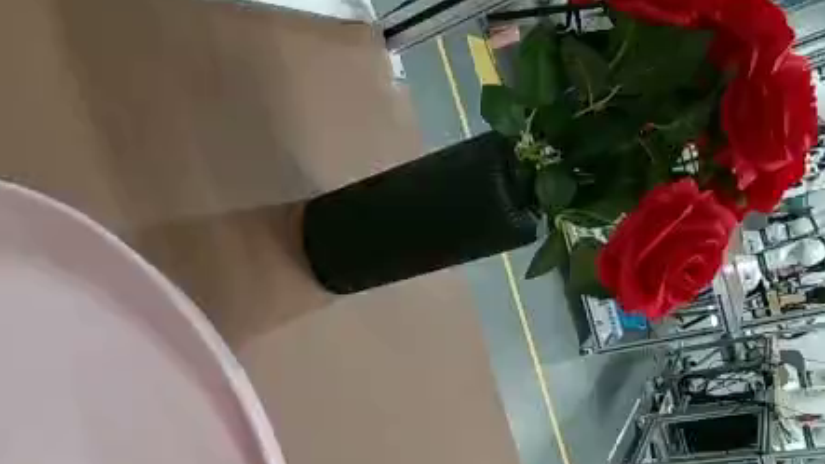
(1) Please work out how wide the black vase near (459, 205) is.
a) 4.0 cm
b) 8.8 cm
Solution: b)
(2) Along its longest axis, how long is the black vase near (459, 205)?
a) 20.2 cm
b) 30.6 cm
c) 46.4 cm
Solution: a)
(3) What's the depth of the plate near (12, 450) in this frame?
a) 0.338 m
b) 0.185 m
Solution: b)
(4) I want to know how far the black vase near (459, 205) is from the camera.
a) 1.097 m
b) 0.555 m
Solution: b)
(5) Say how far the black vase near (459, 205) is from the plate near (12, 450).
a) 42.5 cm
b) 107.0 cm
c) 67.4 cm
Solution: a)
